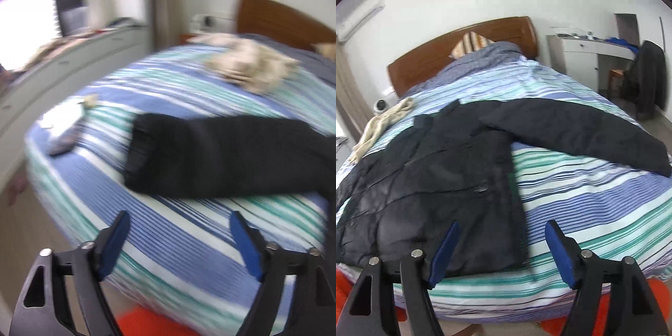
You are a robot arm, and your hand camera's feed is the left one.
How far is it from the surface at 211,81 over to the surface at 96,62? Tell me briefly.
Looks like 1.366 metres.
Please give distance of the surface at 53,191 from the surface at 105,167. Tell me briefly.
Estimated: 0.097 metres.
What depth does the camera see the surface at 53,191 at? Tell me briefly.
I'd say 0.202 metres.
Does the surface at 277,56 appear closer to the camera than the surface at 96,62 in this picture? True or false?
True
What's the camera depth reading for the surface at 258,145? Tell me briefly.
I'd say 0.217 metres.
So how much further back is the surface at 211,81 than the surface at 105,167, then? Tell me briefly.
Close to 0.134 metres.
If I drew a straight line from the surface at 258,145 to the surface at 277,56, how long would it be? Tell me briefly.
About 0.586 metres apart.
